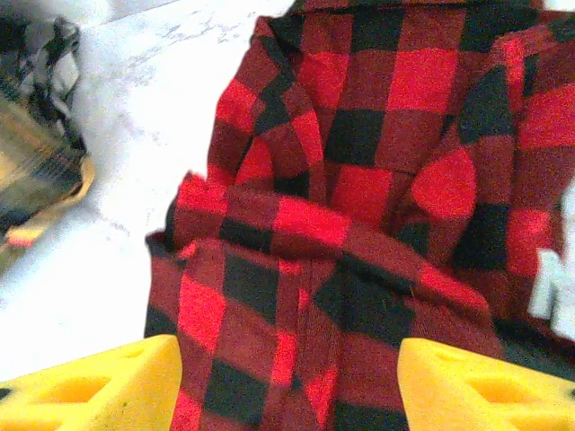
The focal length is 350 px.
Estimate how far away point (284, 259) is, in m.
0.194
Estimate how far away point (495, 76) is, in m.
0.197
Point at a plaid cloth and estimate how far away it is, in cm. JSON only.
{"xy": [392, 156], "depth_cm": 23.4}
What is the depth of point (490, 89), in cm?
19.8
